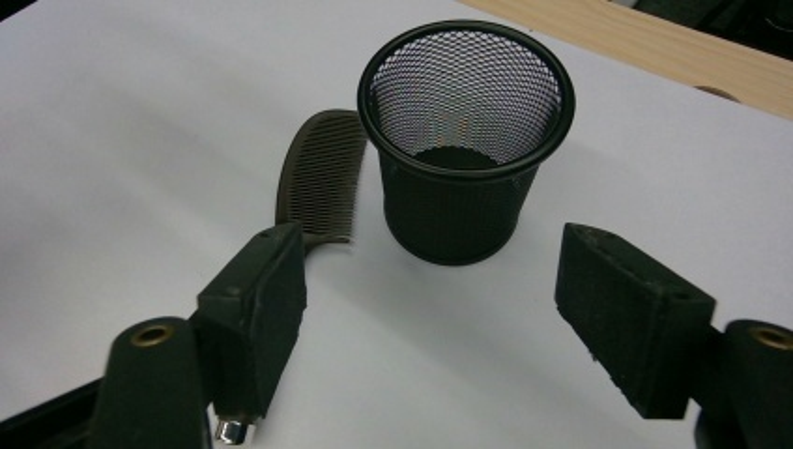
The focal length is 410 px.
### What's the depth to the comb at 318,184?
263mm

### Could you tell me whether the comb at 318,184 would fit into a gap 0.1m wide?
yes

